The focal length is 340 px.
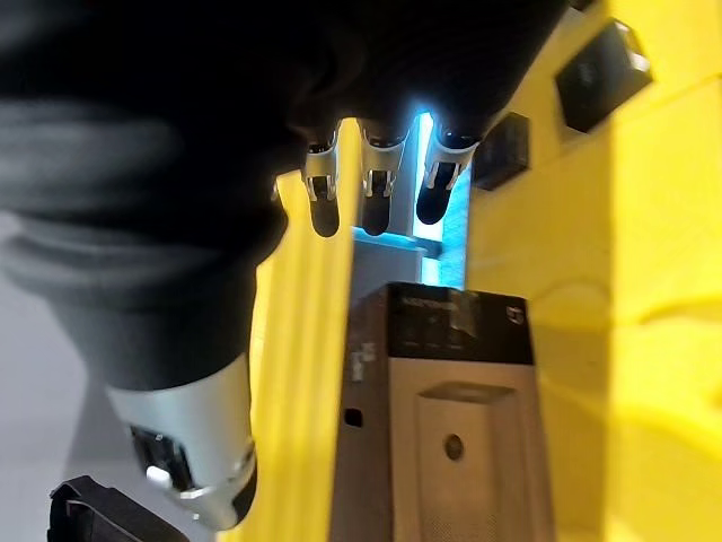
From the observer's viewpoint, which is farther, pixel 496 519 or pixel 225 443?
pixel 496 519

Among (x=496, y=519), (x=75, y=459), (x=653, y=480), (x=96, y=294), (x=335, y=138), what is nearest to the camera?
(x=96, y=294)

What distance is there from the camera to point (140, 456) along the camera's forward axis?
0.091 meters

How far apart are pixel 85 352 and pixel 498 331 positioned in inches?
22.75

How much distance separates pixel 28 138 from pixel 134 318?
0.107 feet

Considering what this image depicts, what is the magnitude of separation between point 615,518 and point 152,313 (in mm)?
568

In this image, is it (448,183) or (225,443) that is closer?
(225,443)

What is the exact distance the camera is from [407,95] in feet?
0.243

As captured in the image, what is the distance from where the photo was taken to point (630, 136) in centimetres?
44.2

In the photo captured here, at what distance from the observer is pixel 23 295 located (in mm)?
779

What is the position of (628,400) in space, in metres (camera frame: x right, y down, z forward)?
(0.337, 0.139, 0.412)

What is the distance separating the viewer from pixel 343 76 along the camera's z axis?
0.207 feet

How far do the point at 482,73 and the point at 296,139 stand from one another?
41mm

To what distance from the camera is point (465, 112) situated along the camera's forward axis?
0.083 m

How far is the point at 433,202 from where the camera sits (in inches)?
6.46

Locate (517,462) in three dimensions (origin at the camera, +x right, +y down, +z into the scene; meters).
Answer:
(0.257, 0.272, 0.527)

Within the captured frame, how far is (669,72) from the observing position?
40.7 centimetres

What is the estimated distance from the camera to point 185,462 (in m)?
0.091

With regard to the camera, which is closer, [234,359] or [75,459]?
[234,359]

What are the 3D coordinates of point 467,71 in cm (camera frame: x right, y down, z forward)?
(2.4, -4.3, 6.9)

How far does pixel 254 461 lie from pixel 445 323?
46.8 centimetres

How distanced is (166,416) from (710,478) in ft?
1.664

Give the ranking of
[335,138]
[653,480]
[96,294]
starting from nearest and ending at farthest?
[96,294] → [335,138] → [653,480]
